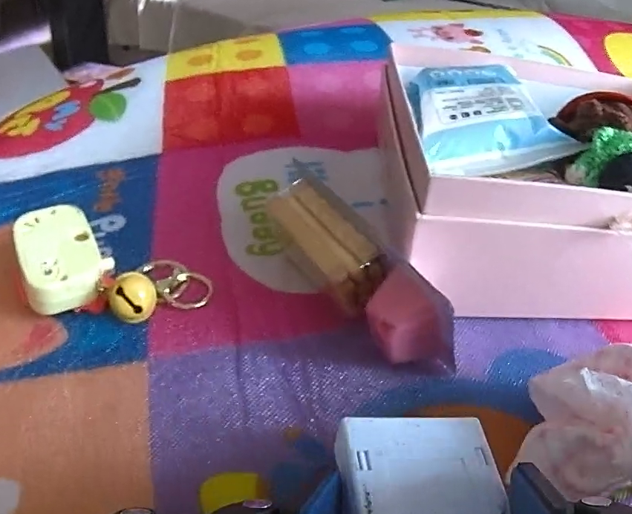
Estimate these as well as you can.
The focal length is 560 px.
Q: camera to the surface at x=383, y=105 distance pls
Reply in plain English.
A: About 32.8 cm.
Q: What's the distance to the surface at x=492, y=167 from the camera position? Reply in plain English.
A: About 25.5 cm from the camera.
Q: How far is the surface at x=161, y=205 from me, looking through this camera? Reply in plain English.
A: It's roughly 30.6 cm from the lens.
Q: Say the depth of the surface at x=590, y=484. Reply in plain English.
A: Roughly 14.6 cm from the viewpoint.
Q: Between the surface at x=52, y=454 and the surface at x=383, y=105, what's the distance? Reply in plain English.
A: It comes to 25.8 cm.
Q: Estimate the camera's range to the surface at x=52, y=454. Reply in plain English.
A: That's 17.5 cm.
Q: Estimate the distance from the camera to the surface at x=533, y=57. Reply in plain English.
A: Roughly 46.8 cm from the viewpoint.
